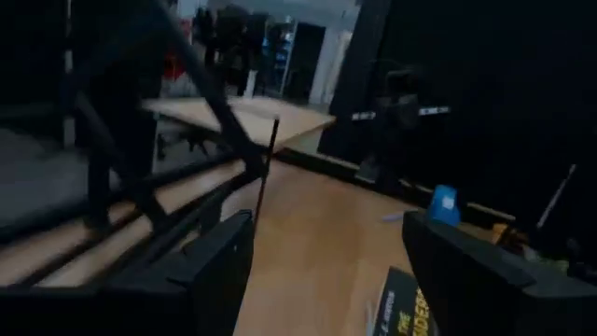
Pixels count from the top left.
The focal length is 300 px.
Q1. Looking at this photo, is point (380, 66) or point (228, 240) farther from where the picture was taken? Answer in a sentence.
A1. That's point (380, 66).

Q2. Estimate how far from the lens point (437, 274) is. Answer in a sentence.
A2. I'd estimate 3.4 in.

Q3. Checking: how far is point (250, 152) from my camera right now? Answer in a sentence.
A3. It's roughly 11.7 in from the lens.

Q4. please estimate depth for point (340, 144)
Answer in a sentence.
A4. It's 42.3 in away.

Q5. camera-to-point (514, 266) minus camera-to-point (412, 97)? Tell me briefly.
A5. Looks like -18.6 in.

